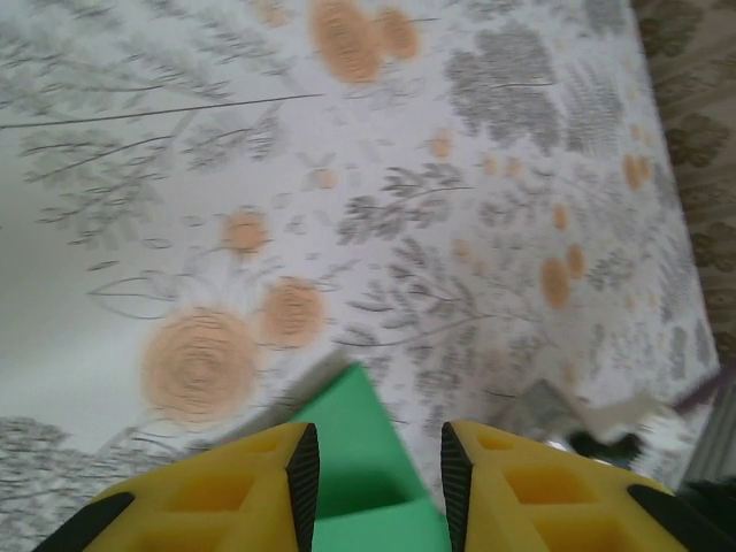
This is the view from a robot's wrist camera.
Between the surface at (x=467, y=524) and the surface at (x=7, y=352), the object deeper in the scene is the surface at (x=7, y=352).
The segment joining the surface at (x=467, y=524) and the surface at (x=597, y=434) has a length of 13.3 cm.
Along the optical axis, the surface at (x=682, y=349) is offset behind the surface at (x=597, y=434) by 31.6 cm.
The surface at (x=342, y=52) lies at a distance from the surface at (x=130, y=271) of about 14.9 cm.
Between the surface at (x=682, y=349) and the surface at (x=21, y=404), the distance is 58.1 cm.
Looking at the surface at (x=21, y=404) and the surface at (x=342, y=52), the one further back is the surface at (x=342, y=52).
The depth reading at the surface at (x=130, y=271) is 15.1 cm.
